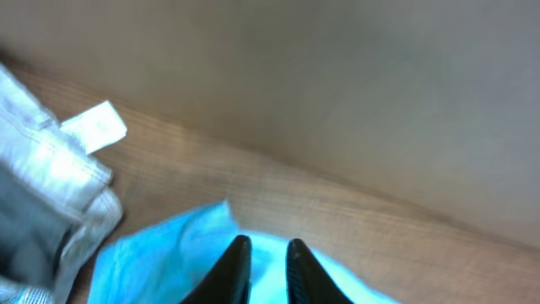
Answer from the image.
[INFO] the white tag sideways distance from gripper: Left 162 mm
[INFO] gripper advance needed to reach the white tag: 163 mm
